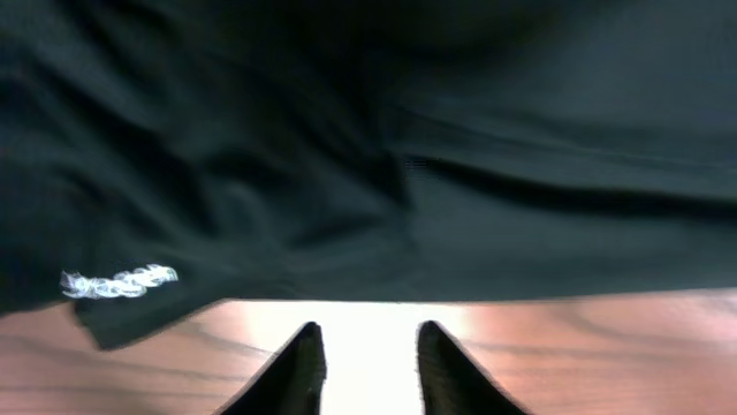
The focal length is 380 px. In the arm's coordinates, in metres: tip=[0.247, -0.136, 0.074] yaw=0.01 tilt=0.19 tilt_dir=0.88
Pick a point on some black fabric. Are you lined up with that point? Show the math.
Black fabric: pixel (372, 159)
Where the gripper would land: (347, 224)
Gap right in the image ≈ 0.011 m
Gap up in the image ≈ 0.031 m
Image right, in the arm's axes = (cos(yaw), sin(yaw)) = (cos(0.01), sin(0.01)) = (1.000, 0.010)
Image up, in the arm's axes = (-sin(yaw), cos(yaw)) = (-0.010, 1.000)
Move = gap right · image right + gap up · image up = 0.011 · (1.000, 0.010) + 0.031 · (-0.010, 1.000) = (0.011, 0.031) m
Goal = tip + move = (0.247, -0.136) + (0.011, 0.031) = (0.258, -0.105) m
Length of the move = √(0.011² + 0.031²) = 0.033 m
Lined up (within 0.02 m)? 0.033 ≥ 0.02, so no
